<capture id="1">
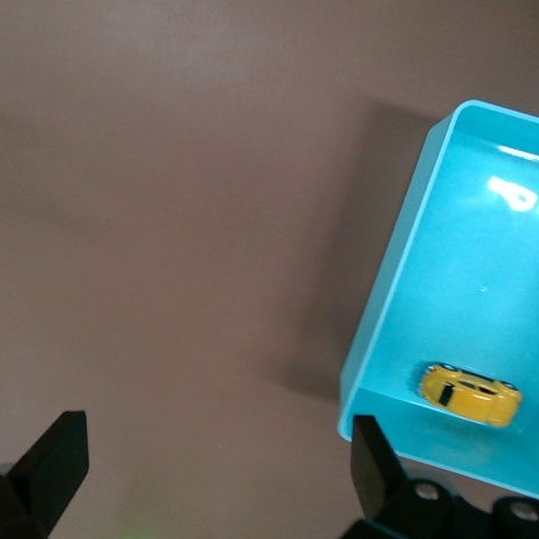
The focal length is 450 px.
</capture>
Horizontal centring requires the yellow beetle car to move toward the left.
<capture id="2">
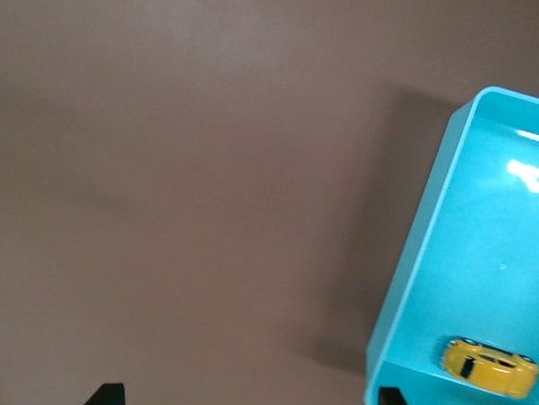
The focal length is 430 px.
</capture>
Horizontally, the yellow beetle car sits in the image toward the right.
